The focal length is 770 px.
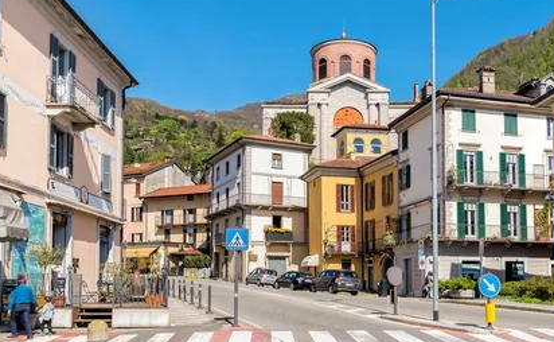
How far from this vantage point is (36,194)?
2236cm

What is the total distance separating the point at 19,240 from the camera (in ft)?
58.5

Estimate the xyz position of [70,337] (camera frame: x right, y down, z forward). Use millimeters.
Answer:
(-4728, 3814, 18176)

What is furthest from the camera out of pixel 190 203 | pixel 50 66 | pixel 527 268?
pixel 190 203

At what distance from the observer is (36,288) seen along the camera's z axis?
72.0 feet

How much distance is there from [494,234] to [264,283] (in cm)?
1737

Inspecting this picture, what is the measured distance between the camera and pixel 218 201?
238ft

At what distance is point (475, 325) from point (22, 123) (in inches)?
522

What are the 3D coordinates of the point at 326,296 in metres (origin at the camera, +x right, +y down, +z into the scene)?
(2.45, 6.27, 38.61)

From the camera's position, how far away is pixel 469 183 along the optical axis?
43.0m

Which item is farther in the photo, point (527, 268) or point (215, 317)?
point (527, 268)

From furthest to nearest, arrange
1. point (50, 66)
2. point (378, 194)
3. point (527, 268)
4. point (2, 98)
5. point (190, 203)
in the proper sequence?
point (190, 203) → point (378, 194) → point (527, 268) → point (50, 66) → point (2, 98)

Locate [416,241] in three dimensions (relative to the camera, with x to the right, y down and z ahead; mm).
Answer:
(8068, 4097, 44552)

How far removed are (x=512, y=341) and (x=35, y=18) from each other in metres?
15.9

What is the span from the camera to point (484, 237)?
4318cm

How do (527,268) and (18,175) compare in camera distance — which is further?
(527,268)

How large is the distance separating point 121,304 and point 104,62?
39.4ft

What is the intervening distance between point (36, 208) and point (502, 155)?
97.2 feet

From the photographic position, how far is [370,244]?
177ft

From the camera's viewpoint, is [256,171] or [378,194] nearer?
[378,194]

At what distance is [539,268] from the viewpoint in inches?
1744

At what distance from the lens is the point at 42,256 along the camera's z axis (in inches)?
833

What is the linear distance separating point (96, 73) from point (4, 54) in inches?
333
